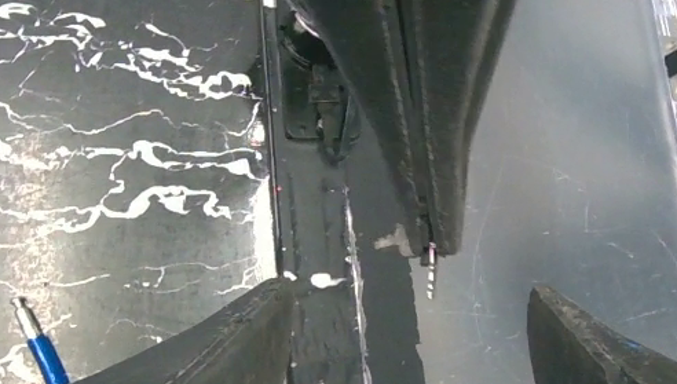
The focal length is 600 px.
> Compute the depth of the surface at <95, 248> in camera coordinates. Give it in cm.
approximately 48.7 centimetres
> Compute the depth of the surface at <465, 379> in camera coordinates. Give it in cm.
approximately 53.9 centimetres
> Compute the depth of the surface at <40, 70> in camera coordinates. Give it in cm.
approximately 51.2 centimetres
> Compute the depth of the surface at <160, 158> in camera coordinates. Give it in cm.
approximately 51.8 centimetres
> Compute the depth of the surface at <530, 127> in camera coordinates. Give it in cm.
approximately 63.6 centimetres
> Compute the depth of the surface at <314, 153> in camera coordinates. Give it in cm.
approximately 55.7 centimetres
